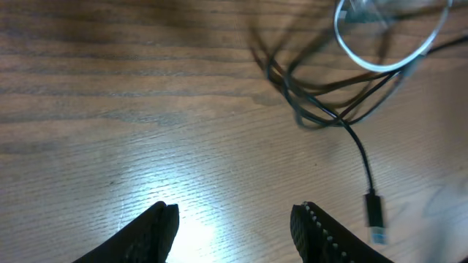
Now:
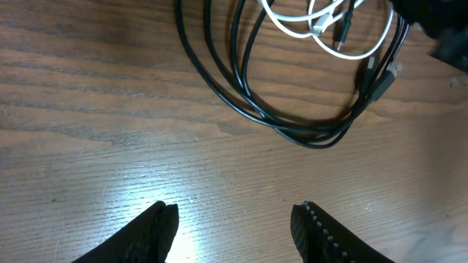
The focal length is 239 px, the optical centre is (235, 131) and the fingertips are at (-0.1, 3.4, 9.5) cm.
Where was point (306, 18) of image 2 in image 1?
out of view
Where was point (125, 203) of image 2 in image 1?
[174, 180]
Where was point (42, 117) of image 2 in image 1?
[93, 104]
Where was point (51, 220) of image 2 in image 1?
[111, 201]
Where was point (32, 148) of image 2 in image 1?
[87, 135]
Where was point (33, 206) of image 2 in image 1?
[94, 190]
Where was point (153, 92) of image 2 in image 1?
[190, 70]
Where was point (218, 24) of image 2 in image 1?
out of view
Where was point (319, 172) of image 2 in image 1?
[346, 135]
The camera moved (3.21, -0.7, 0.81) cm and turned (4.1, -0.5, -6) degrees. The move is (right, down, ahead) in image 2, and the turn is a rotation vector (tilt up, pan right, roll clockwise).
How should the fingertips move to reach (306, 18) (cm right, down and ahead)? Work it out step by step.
Same point in image 1: out of view, so can't triangulate
Depth: about 19.9 cm
Right of the camera: about 6.0 cm
Down from the camera: about -9.6 cm
From the fingertips = (right, down, depth) - fingertips = (6.0, -9.6, 19.9) - (-0.1, 3.4, 9.5) = (6.1, -13.0, 10.4) cm
Is that point where the fingertips would close? no
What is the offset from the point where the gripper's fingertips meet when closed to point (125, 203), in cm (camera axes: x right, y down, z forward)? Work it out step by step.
Same point in image 1: (174, 180)
Lens distortion: small
With the camera's turn undone = (174, 180) rotated by (-4.1, 0.5, 6) degrees = (169, 191)
Parallax in x = 169 - 125 = 44 px
Pixels from centre = 169 - 235 = -66 px
Depth = (focal length * move right - pixels from centre * move ahead) / parallax = (239 * 3.21 - (-66) * 0.81) / 44 = (767.19 - (-53.46)) / 44 = 820.65 / 44 = 18.7 cm
Right of the camera: about -8.7 cm
Down from the camera: about 5.7 cm
From the fingertips = (right, down, depth) - fingertips = (-8.7, 5.7, 18.7) - (-0.1, 3.4, 9.5) = (-8.6, 2.3, 9.2) cm
Is that point where the fingertips would close? no
